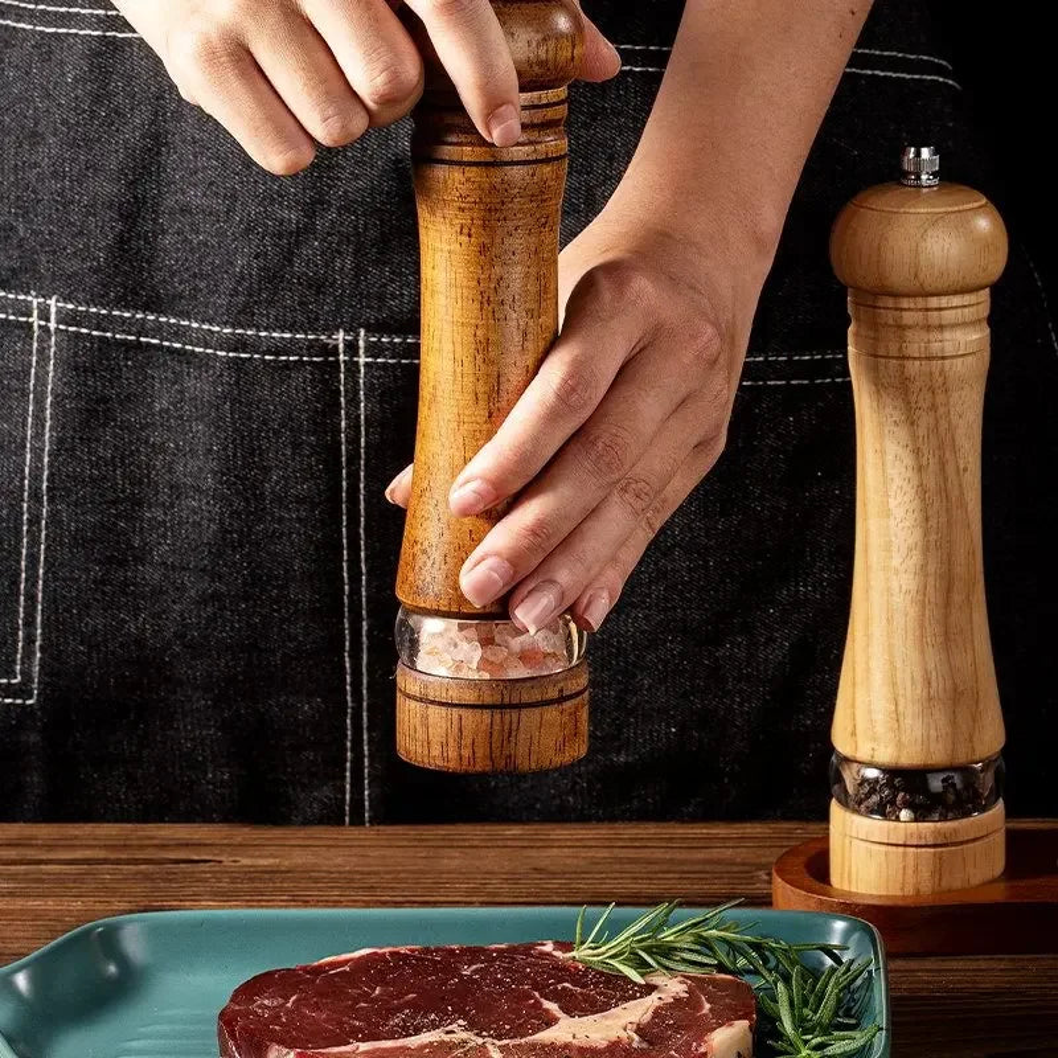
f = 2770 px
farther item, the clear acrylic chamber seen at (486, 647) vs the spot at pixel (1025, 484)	the spot at pixel (1025, 484)
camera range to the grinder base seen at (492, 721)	749 millimetres
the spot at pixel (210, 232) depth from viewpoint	1088 millimetres
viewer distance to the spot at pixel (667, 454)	852 millimetres
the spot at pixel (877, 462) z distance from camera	858 millimetres
